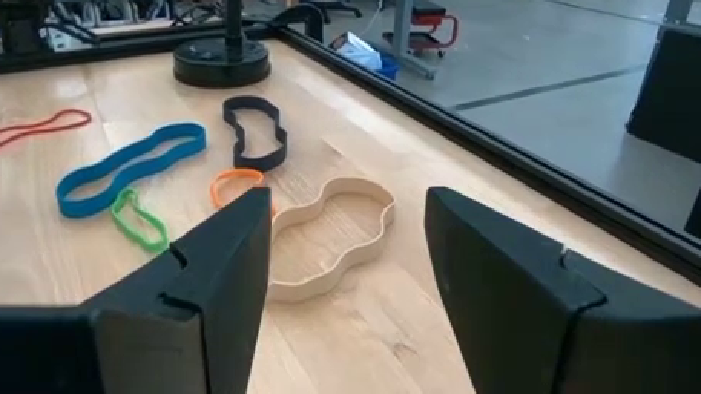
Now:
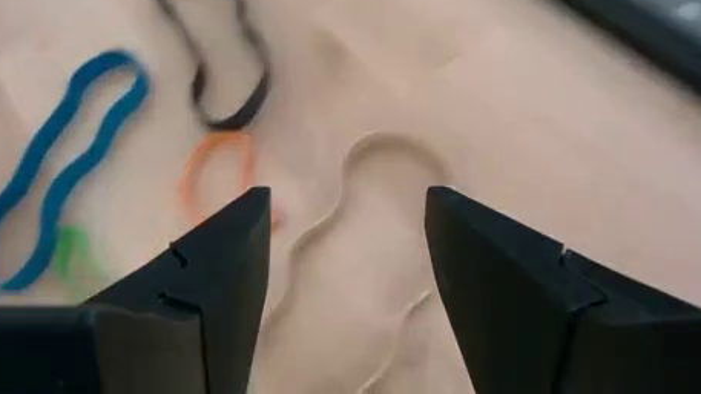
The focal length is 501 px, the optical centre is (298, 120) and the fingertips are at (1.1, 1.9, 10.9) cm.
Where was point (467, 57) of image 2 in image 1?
[415, 168]
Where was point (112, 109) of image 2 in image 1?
[177, 146]
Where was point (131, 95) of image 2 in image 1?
[192, 144]
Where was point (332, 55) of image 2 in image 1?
[330, 154]
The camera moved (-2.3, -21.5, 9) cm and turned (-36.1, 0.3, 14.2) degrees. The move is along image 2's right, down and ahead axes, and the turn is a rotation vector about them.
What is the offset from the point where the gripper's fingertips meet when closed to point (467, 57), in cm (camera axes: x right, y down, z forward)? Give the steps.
In image 1: (415, 168)
Lens distortion: small
Corrected for the turn = (415, 168) rotated by (36.1, -0.3, -14.2) degrees = (397, -212)
Parallax in y = -212 - 57 = -269 px
Pixels from centre = -212 - 120 = -332 px
Depth = (focal length × move down - pixels from centre × move ahead) / parallax = (501 × (-21.5) - (-332) × 9) / (-269) = (-10771.5 - (-2988)) / (-269) = -7783.5 / (-269) = 28.9 cm
Right of the camera = (x - centre x) × depth / focal length = (467 - 298) × 28.9 / 501 = 9.7 cm
Down from the camera = (y - centre y) × depth / focal length = (57 - 120) × 28.9 / 501 = -3.6 cm
From the fingertips = (right, down, depth) - fingertips = (9.7, -3.6, 28.9) - (1.1, 1.9, 10.9) = (8.6, -5.5, 18.0) cm
Would closing now pinch that exact spot? no
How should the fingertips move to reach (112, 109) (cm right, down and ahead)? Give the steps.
In image 1: (177, 146)
Lens distortion: small
Corrected for the turn = (177, 146) rotated by (36.1, -0.3, -14.2) degrees = (121, -164)
Parallax in y = -164 - 109 = -273 px
Pixels from centre = -164 - 120 = -284 px
Depth = (focal length × move down - pixels from centre × move ahead) / parallax = (501 × (-21.5) - (-284) × 9) / (-273) = (-10771.5 - (-2556)) / (-273) = -8215.5 / (-273) = 30.1 cm
Right of the camera = (x - centre x) × depth / focal length = (112 - 298) × 30.1 / 501 = -11.2 cm
Down from the camera = (y - centre y) × depth / focal length = (109 - 120) × 30.1 / 501 = -0.7 cm
From the fingertips = (right, down, depth) - fingertips = (-11.2, -0.7, 30.1) - (1.1, 1.9, 10.9) = (-12.3, -2.6, 19.2) cm
Would closing now pinch that exact spot? no
